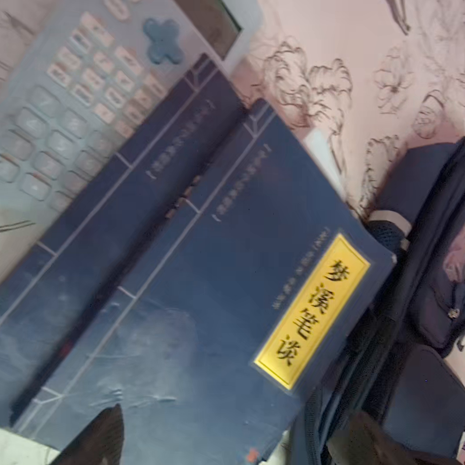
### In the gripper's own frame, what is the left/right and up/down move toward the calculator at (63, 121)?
7.6 centimetres left, 7.9 centimetres up

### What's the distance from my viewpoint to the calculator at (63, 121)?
Approximately 13.2 centimetres

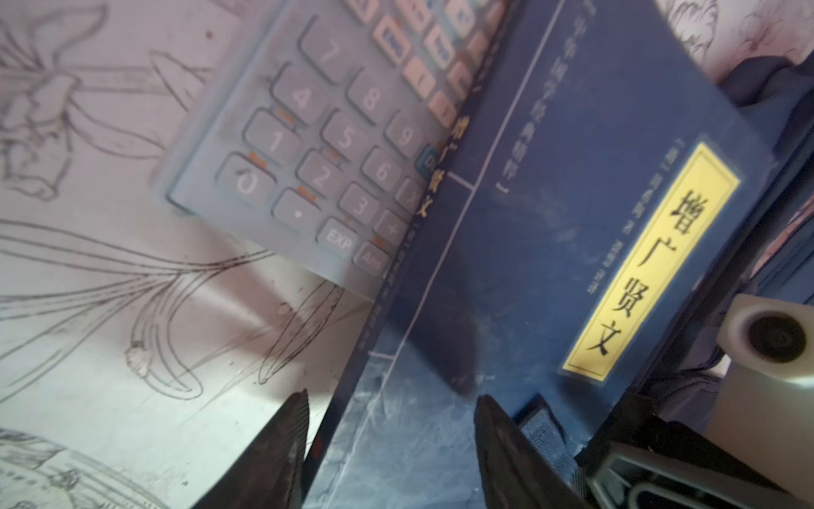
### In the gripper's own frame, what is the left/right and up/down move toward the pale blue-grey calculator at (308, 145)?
2.0 centimetres left, 7.8 centimetres up

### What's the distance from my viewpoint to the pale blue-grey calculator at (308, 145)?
Approximately 6.7 centimetres

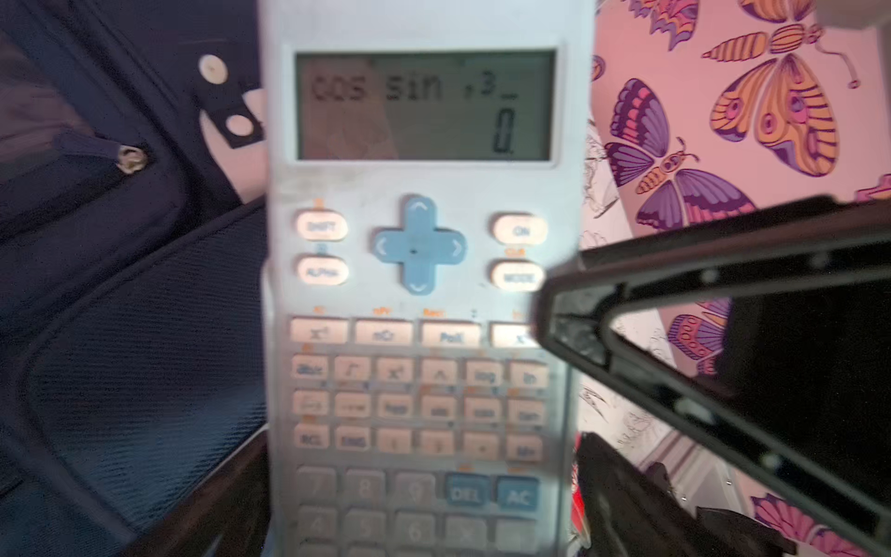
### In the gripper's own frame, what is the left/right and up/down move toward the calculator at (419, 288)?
0.3 centimetres left, 5.4 centimetres up

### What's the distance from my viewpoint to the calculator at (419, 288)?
Approximately 6.9 centimetres

